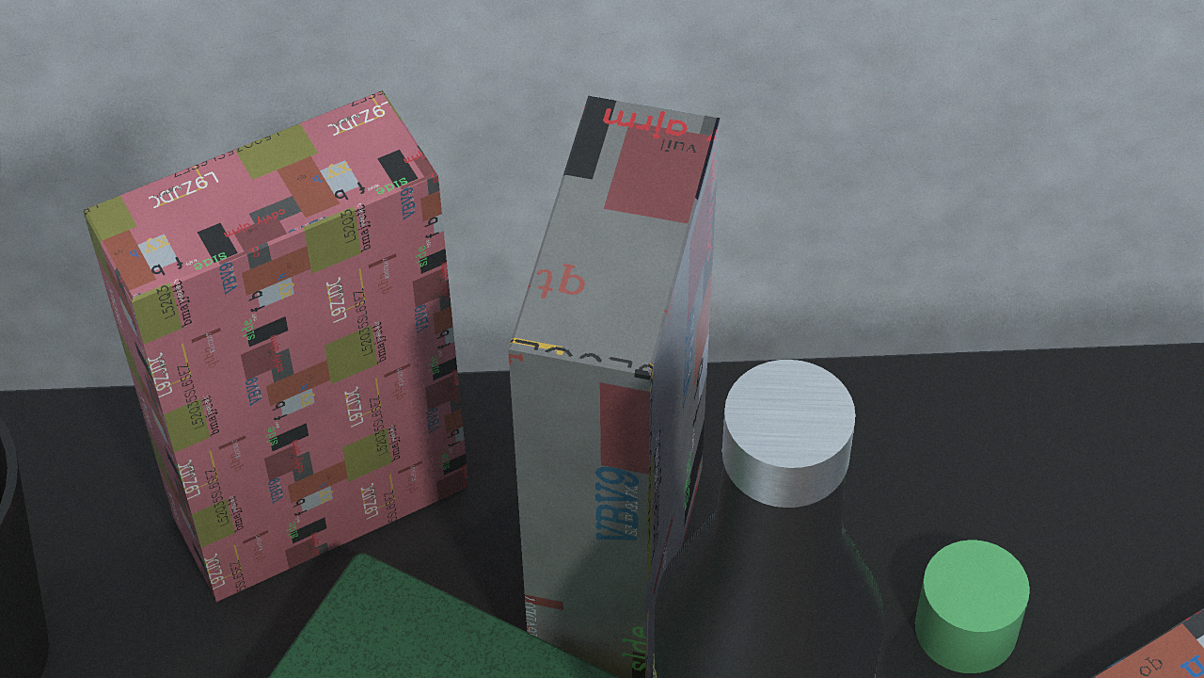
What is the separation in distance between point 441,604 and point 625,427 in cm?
13.4

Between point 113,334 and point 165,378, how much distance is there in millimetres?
682

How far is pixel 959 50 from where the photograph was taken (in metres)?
1.175

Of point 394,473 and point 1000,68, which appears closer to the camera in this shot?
point 394,473

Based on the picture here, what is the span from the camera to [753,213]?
1.273 m

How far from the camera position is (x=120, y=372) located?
1367 millimetres

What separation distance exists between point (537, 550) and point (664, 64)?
52.5 cm

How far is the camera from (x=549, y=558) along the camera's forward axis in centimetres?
69.2

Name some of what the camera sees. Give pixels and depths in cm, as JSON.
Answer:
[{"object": "cylinder", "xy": [972, 606], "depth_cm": 74.0}]

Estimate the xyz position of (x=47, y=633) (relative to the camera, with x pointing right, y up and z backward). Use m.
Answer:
(-0.181, -0.096, -0.766)

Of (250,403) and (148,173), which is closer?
(250,403)

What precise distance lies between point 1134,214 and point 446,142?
0.382m

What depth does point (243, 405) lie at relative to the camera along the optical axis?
700 mm

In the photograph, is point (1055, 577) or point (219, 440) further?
point (1055, 577)

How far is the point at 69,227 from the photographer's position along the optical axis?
4.123 feet

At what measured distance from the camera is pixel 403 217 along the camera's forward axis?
67.2cm

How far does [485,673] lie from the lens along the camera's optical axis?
71.8 centimetres

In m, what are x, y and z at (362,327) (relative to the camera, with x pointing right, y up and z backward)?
(-0.072, 0.004, -0.701)
